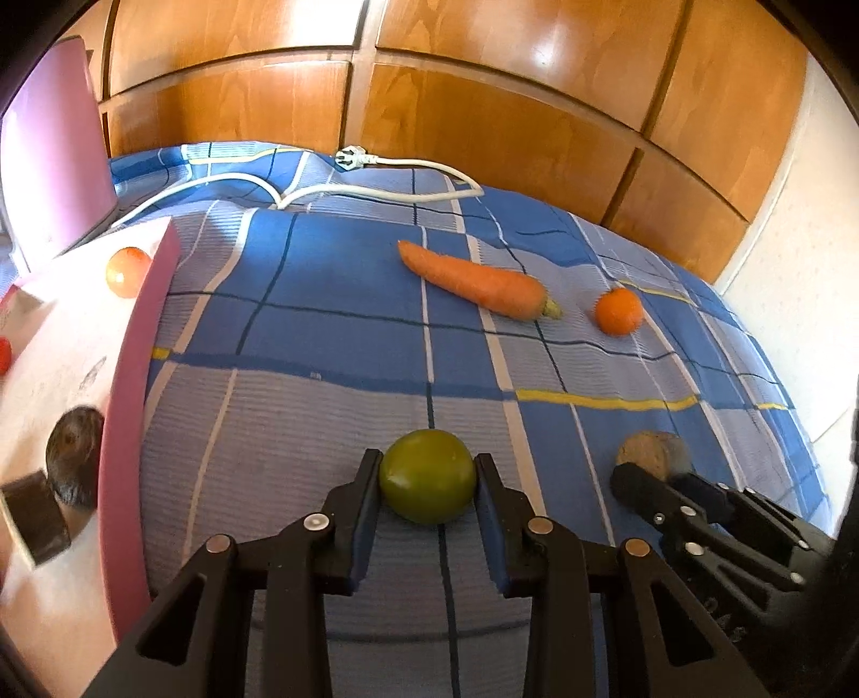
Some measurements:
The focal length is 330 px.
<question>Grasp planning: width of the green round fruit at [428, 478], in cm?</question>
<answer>3.1 centimeters</answer>
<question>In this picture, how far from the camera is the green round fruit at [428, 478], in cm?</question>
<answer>9.9 centimeters</answer>
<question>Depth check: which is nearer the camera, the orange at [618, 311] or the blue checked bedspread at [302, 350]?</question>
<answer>the blue checked bedspread</answer>
